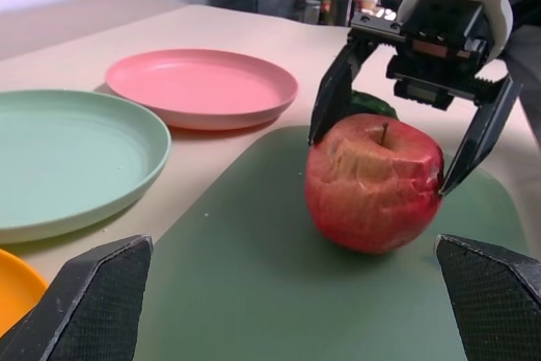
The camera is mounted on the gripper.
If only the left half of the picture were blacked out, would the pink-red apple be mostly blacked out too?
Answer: no
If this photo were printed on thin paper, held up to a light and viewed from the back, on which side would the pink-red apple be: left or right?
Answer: left
